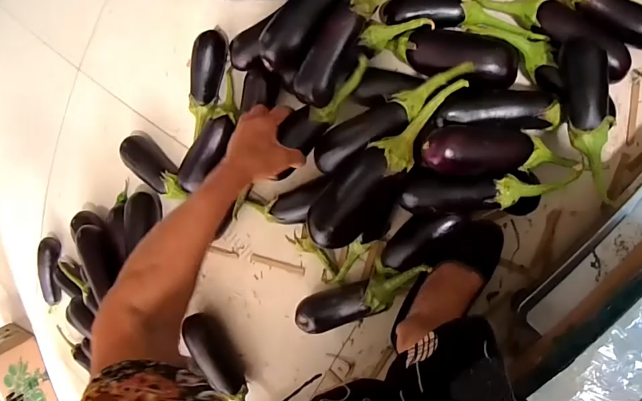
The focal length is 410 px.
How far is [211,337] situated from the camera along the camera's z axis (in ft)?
2.28

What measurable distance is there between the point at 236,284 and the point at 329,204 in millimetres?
284

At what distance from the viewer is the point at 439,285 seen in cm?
53.9

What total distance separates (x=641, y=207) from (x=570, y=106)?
166 millimetres

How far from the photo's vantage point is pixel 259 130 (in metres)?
0.49

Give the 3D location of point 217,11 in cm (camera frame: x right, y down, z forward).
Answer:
(-18.7, -31.5, 63.1)

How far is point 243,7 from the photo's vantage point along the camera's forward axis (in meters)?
0.61

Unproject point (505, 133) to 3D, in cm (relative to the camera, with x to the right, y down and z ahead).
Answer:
(22.0, -8.3, 45.7)

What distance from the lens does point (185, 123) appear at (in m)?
0.69

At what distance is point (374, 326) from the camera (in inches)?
25.01

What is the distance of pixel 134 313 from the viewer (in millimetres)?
317

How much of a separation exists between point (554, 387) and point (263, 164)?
1.238 feet

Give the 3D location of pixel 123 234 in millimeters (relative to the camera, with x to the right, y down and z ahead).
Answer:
(-361, 60, 683)

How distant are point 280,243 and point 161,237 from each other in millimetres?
303

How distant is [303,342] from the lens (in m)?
0.69

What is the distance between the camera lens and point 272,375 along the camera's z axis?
28.95 inches
